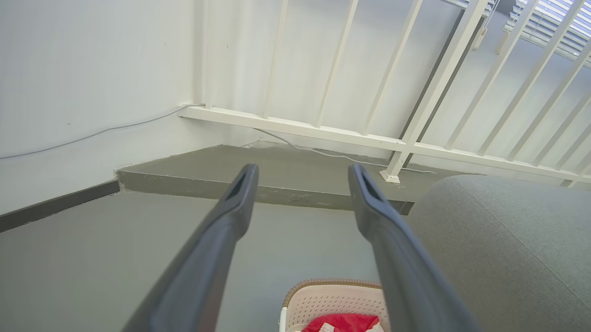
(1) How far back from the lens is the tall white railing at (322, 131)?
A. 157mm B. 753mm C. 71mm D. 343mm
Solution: B
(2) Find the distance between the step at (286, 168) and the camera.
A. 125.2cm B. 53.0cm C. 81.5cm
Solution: C
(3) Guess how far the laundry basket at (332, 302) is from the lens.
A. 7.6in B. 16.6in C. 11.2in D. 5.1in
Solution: B
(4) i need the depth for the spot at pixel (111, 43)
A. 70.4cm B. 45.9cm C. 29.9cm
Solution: B
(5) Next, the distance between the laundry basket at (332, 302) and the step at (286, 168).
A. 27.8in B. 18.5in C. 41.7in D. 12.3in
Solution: B
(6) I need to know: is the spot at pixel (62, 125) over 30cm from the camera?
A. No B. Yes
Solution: B
